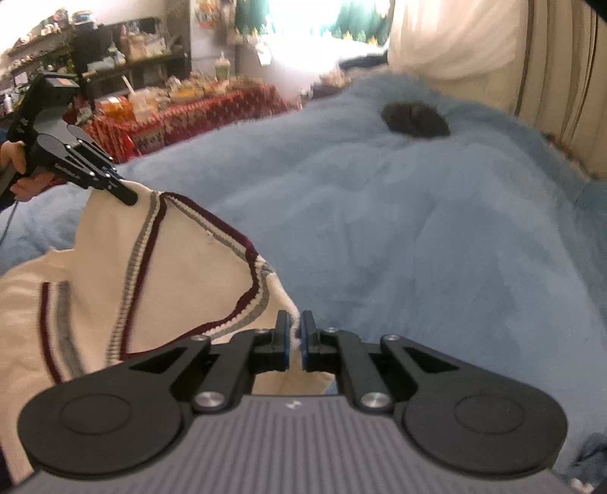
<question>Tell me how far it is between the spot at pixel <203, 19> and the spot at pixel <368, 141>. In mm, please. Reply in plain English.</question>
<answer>Straight-line distance, the spot at pixel <203, 19> to the spot at pixel <368, 141>: 2682 mm.</answer>
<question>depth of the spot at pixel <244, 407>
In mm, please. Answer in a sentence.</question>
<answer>The picture puts the spot at pixel <244, 407> at a depth of 54 mm.</answer>
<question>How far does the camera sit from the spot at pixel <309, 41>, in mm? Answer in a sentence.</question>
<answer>Measured from the camera, the spot at pixel <309, 41> is 1829 mm away.</answer>
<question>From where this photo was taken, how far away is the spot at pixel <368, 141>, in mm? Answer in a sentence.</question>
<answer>The range from the camera to the spot at pixel <368, 141> is 797 mm.</answer>
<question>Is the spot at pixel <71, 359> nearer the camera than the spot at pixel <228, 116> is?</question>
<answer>Yes</answer>
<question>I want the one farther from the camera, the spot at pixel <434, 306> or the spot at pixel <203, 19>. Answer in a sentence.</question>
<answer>In this photo, of the spot at pixel <434, 306> and the spot at pixel <203, 19>, the more distant one is the spot at pixel <203, 19>.</answer>
